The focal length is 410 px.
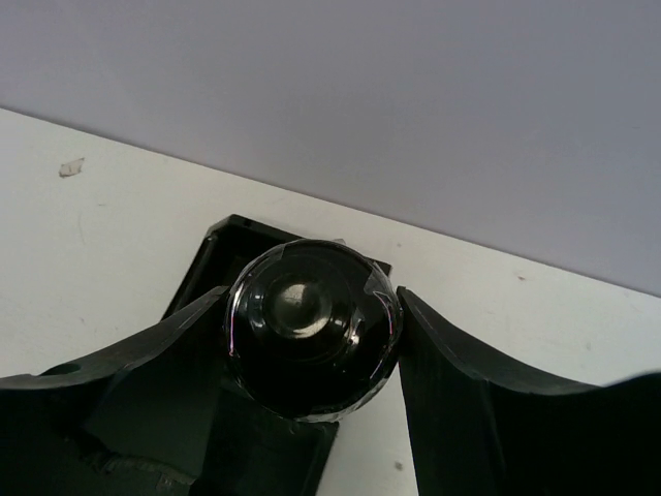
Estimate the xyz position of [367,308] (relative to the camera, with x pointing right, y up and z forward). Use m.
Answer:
(0.011, -0.017, 0.123)

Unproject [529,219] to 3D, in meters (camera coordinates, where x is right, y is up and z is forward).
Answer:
(0.172, 0.030, 0.350)

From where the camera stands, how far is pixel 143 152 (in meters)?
0.472

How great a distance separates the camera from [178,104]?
38.2 centimetres

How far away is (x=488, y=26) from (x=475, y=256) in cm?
23.0

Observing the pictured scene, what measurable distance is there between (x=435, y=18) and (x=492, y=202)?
17.2 cm

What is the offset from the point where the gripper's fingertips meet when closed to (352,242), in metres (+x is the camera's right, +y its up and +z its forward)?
(0.028, 0.029, 0.264)

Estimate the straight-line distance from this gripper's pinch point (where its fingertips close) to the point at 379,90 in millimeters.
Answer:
192

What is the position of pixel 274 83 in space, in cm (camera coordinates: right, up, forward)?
(-4.4, 13.3, 31.3)

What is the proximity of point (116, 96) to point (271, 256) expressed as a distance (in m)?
0.374

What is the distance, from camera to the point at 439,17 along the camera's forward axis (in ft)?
0.727

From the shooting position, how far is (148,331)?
0.102 metres

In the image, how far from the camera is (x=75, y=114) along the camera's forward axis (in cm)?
46.6

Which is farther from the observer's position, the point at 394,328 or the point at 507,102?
the point at 507,102

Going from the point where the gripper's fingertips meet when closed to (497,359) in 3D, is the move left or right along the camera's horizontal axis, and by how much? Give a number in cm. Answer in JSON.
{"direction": "right", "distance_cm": 4.1}

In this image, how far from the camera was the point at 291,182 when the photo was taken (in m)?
0.431

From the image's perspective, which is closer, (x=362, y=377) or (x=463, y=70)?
(x=362, y=377)

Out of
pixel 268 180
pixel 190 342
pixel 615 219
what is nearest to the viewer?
pixel 190 342

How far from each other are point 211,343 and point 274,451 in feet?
0.825

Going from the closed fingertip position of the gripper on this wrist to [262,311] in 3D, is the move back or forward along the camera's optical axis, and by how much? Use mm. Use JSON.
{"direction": "back", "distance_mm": 28}

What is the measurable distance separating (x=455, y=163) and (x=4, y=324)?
0.450 metres

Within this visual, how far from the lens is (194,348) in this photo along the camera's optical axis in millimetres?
108

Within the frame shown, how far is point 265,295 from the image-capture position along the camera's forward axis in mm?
124

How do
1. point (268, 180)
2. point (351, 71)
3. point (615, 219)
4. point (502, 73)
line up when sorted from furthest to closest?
point (268, 180) > point (615, 219) > point (351, 71) > point (502, 73)

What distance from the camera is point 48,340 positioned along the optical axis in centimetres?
38.5

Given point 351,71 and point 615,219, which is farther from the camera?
point 615,219

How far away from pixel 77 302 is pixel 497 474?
43.6 cm
